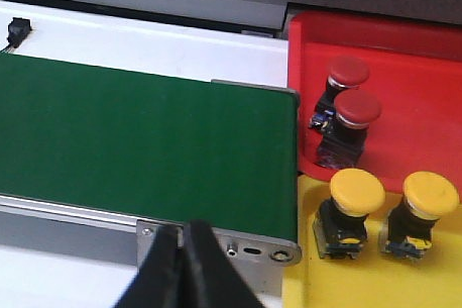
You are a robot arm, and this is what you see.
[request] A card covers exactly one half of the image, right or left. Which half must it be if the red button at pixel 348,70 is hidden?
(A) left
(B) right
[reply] B
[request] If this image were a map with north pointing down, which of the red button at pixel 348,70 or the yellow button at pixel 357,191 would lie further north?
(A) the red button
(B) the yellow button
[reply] B
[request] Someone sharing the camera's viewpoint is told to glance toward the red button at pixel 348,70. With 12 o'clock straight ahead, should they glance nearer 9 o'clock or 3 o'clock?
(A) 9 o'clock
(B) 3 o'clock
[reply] B
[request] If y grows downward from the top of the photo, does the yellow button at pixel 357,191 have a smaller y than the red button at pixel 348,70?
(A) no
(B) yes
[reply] A
